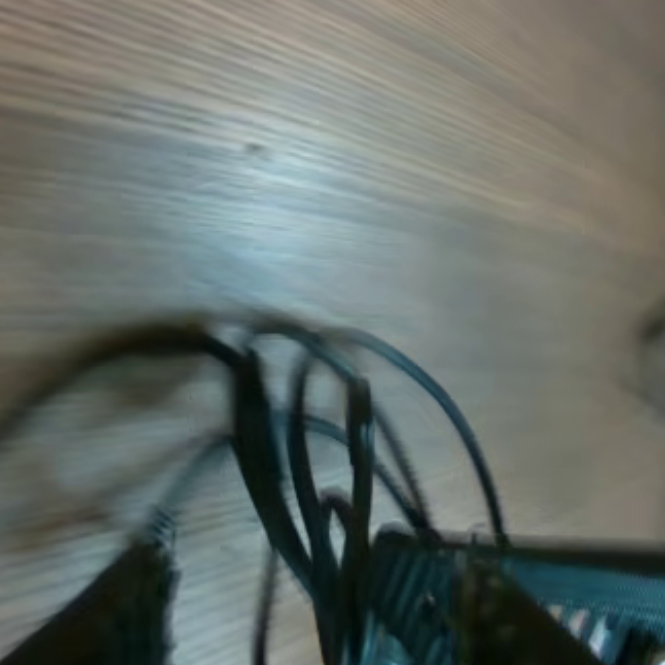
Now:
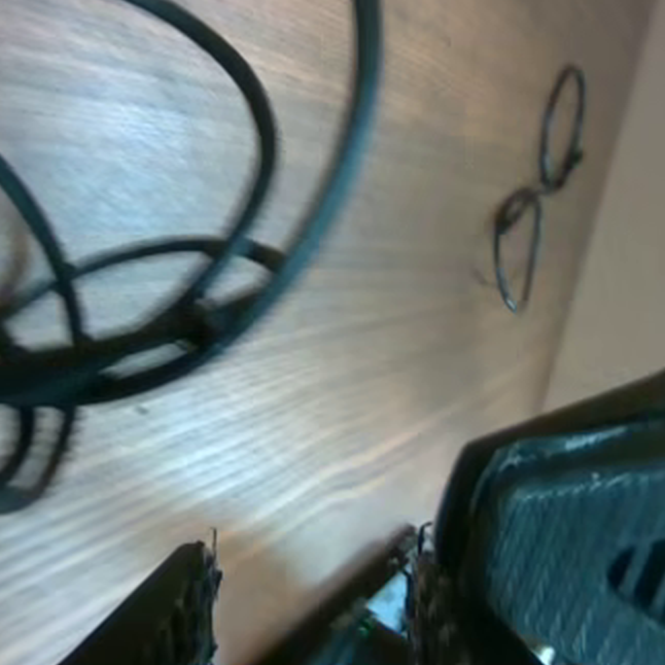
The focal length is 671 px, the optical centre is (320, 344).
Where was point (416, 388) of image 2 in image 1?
[553, 492]
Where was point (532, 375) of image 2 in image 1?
[664, 484]
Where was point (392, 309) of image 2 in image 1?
[537, 412]
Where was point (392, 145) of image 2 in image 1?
[551, 256]
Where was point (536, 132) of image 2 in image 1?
out of view
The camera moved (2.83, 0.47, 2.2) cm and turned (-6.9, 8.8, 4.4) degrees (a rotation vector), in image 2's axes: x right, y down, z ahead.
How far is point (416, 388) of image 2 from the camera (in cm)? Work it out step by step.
In image 1: (553, 492)
Lens distortion: small
With the camera's turn undone = (553, 492) rotated by (6.9, -8.8, -4.4) degrees = (447, 391)
Parallax in x = 447 - 416 = 31 px
Pixels from centre = 447 - 320 = 127 px
Depth = (focal length * move right - pixels from centre * move ahead) / parallax = (671 * 2.83 - 127 * 2.2) / 31 = (1898.93 - 279.4) / 31 = 1619.53 / 31 = 52.2 cm
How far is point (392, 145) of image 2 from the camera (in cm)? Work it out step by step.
In image 1: (551, 256)
Lens distortion: small
With the camera's turn undone = (551, 256) rotated by (6.9, -8.8, -4.4) degrees = (435, 164)
Parallax in x = 435 - 392 = 43 px
Pixels from centre = 435 - 320 = 115 px
Depth = (focal length * move right - pixels from centre * move ahead) / parallax = (671 * 2.83 - 115 * 2.2) / 43 = (1898.93 - 253) / 43 = 1645.93 / 43 = 38.3 cm
